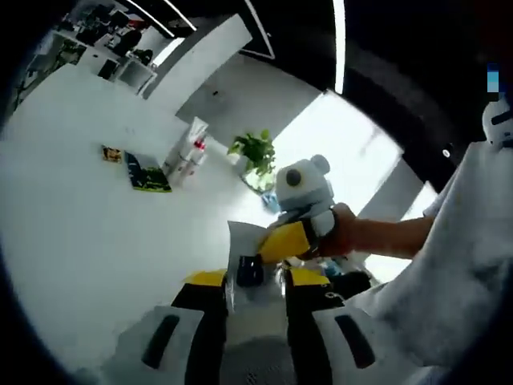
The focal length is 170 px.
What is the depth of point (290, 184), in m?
0.225
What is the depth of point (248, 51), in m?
3.013
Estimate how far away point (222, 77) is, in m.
3.114
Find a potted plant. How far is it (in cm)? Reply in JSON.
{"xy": [255, 150], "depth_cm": 119.0}
